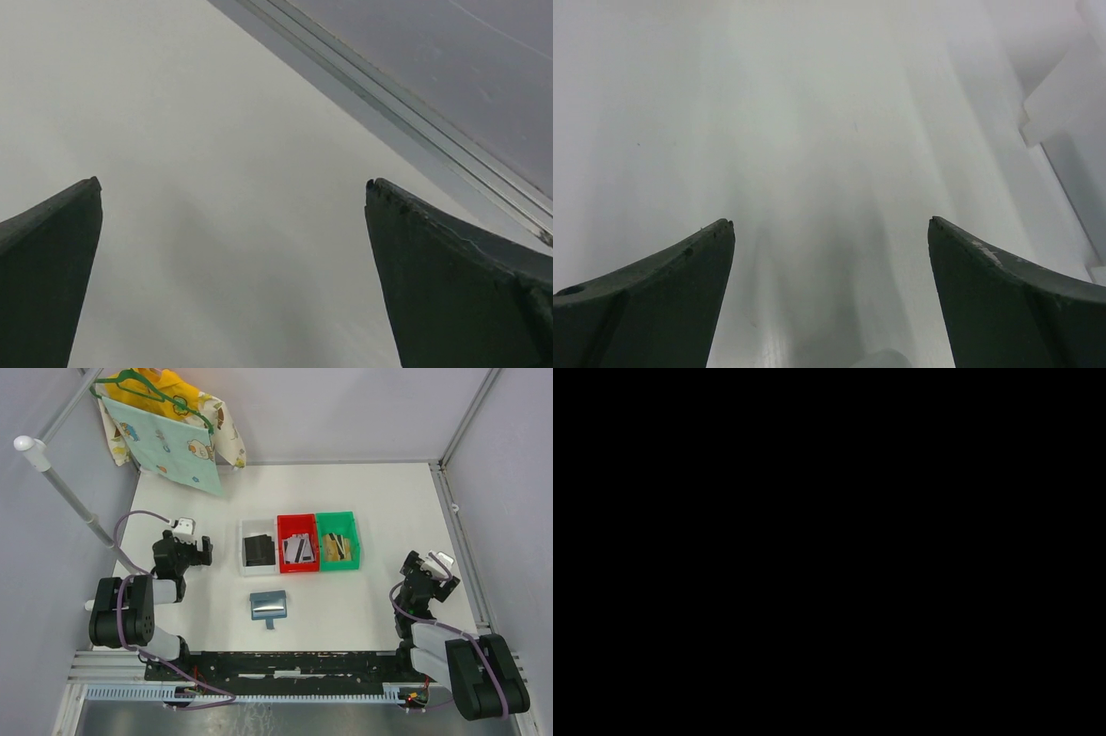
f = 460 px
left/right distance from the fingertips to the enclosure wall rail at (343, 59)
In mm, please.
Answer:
right: 77
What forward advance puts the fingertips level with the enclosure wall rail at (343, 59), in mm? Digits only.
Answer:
166
